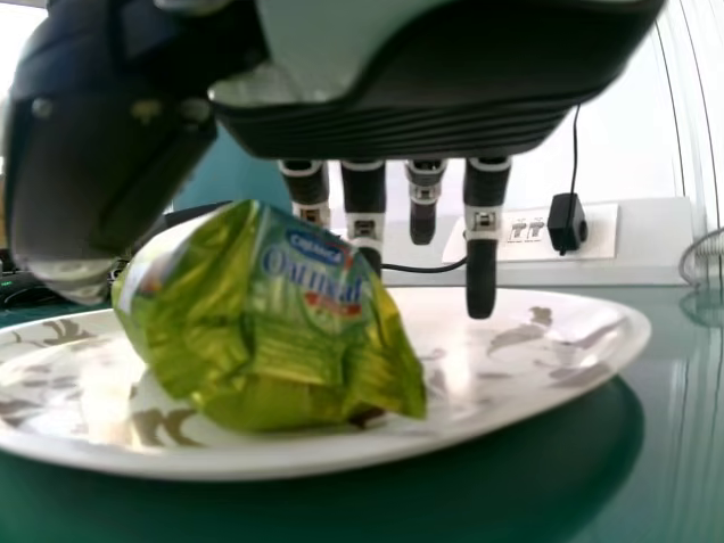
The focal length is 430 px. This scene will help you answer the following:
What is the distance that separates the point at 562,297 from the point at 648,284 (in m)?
0.246

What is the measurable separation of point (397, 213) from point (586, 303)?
529 millimetres

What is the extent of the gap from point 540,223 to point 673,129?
207 mm

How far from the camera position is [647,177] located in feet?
1.458

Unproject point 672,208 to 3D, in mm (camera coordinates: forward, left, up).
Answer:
(405, -349, 72)

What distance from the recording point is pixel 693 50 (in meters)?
0.378

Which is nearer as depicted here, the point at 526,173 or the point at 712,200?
the point at 712,200

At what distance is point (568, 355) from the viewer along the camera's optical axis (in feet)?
0.437

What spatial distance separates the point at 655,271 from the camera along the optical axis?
368 millimetres

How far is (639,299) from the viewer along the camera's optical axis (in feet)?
0.959

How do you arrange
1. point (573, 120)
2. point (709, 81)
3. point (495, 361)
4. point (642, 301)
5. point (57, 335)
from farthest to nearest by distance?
point (573, 120) > point (709, 81) > point (642, 301) > point (57, 335) > point (495, 361)

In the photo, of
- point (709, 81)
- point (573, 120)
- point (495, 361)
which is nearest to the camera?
point (495, 361)

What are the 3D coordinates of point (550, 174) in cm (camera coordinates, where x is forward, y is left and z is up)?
(52.9, -25.0, 13.0)

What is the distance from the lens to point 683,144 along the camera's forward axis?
16.08 inches

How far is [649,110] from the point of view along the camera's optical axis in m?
0.432

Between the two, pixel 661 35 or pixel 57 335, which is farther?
pixel 661 35

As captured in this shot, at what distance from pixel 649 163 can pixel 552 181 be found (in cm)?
12.9

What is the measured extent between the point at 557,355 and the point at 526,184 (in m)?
0.471

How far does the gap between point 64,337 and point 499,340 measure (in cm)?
22.1

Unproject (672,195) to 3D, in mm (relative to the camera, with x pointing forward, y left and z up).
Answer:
(425, -367, 92)

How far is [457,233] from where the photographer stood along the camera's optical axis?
563 mm

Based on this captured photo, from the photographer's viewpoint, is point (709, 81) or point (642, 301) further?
point (709, 81)

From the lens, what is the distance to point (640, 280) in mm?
378
